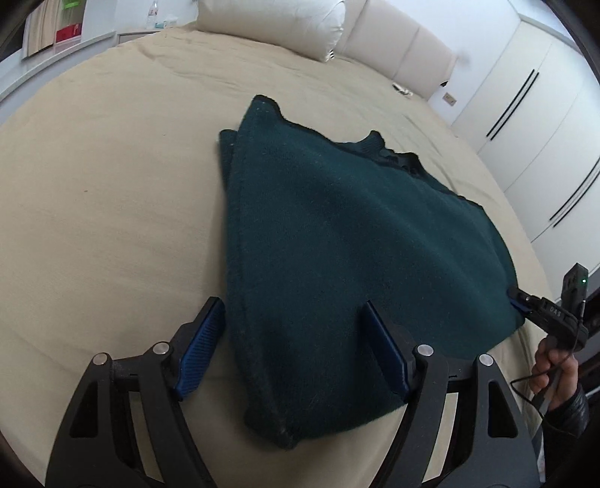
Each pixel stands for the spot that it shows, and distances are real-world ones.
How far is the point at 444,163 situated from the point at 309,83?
0.39 m

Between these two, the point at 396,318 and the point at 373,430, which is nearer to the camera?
the point at 373,430

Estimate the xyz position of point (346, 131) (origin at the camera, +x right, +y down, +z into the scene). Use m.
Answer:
(0.080, -0.169, 0.316)

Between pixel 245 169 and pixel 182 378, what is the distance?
13.5 centimetres

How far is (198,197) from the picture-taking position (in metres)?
0.15

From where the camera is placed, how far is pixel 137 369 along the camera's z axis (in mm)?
60

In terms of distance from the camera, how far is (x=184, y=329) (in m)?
0.08

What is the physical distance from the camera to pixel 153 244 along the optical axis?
0.382ft

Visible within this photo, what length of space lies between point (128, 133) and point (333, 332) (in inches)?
9.14

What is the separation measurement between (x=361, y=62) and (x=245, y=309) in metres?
1.92

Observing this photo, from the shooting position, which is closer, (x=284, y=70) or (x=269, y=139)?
(x=269, y=139)

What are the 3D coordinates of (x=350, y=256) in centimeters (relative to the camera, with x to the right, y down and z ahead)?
(3.7, 0.8, 14.7)

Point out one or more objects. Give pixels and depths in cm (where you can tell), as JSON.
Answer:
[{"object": "bed", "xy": [112, 187], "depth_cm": 12.3}, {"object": "sweater", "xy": [337, 233], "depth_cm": 15.3}, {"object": "pillow", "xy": [270, 22]}]

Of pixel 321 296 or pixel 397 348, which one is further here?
pixel 321 296

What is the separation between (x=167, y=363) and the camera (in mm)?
65

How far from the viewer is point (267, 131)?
195 millimetres

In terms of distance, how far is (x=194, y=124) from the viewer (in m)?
0.19

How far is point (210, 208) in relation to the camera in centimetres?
14.6
